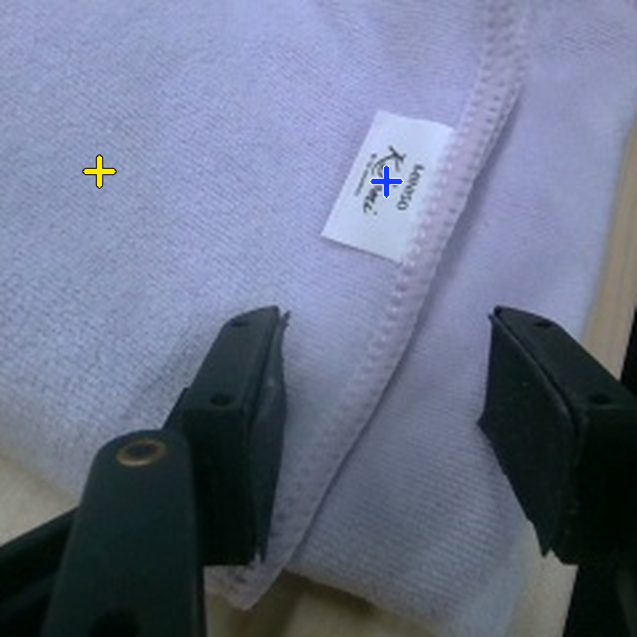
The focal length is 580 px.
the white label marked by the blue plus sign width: 19 millimetres.
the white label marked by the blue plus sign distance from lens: 138 millimetres.
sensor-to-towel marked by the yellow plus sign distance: 125 millimetres.
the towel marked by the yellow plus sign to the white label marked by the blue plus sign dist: 65 millimetres.
